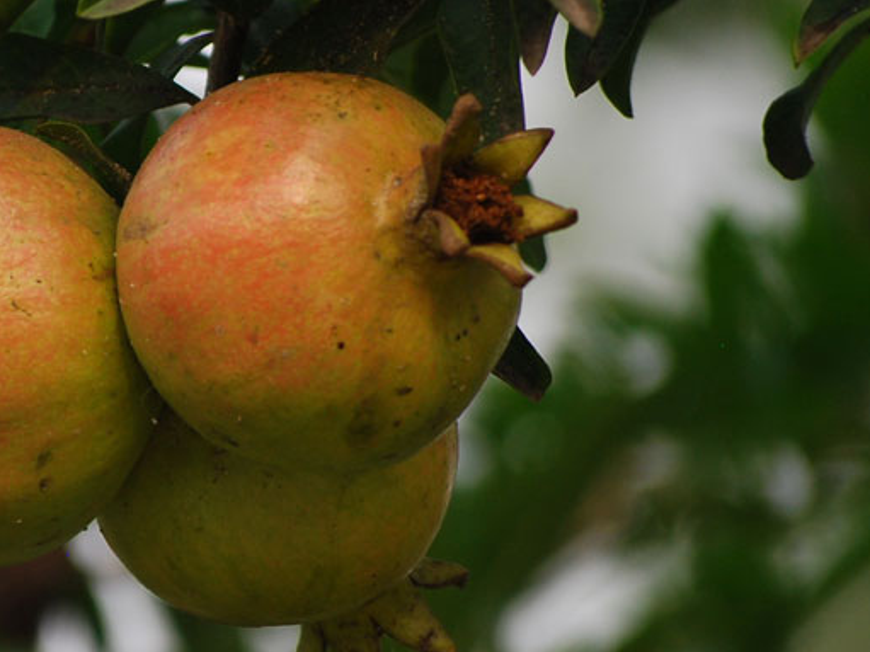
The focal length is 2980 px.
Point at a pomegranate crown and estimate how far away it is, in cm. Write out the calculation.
Position in the image: (484, 193)
Edge pixels: (453, 104), (516, 286)
Size in the image = √((516 − 453)² + (286 − 104)²) = 193 px
Physical size ≈ 2.9 cm
Depth = focal length × physical size / size in the image = 2980 × 2.9 / 193 = 44.8 cm
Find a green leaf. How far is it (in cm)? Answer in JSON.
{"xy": [7, 87], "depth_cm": 50.6}
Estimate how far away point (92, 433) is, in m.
0.462
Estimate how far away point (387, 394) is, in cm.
44.2
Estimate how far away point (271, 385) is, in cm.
43.8
